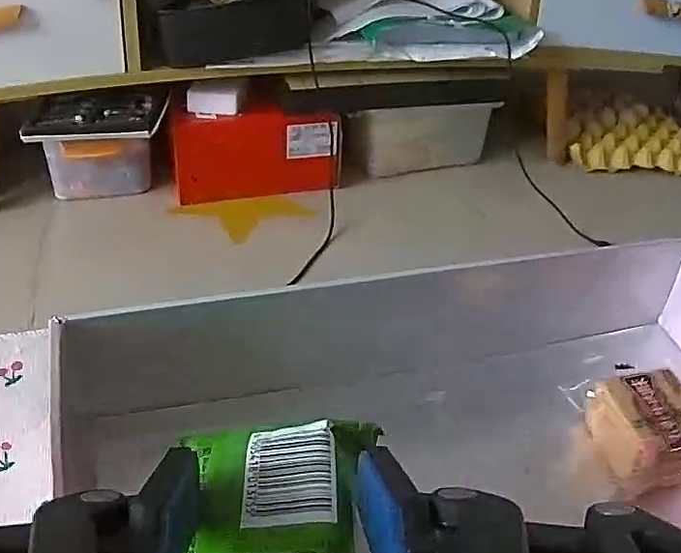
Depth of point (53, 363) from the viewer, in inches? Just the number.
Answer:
7.4
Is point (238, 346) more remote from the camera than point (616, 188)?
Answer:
no
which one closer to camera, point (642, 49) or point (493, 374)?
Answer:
point (493, 374)
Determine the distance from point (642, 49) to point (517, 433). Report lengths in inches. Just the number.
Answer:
37.6
